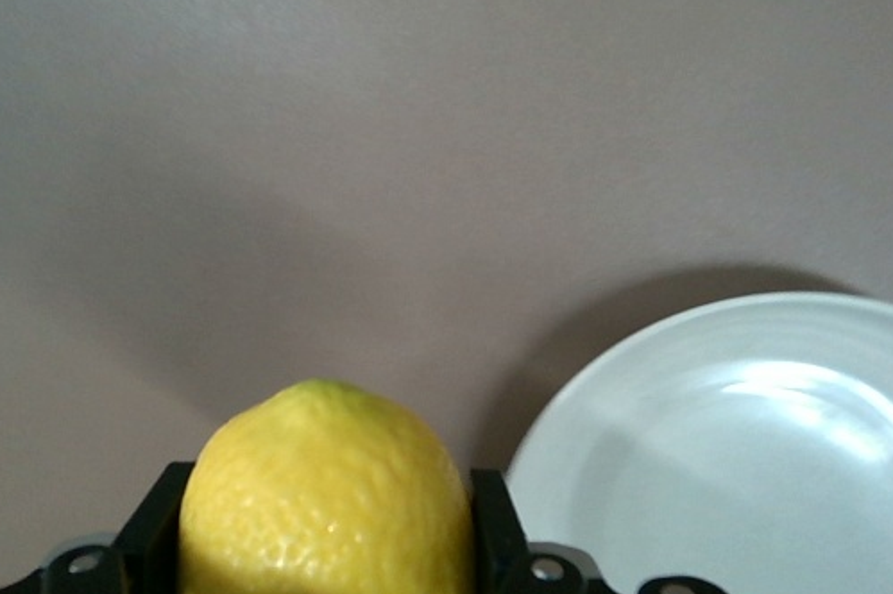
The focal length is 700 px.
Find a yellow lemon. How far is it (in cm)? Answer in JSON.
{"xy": [326, 526], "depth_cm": 12.1}
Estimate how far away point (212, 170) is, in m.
0.276
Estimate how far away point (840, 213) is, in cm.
24.6
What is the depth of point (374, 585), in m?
0.118
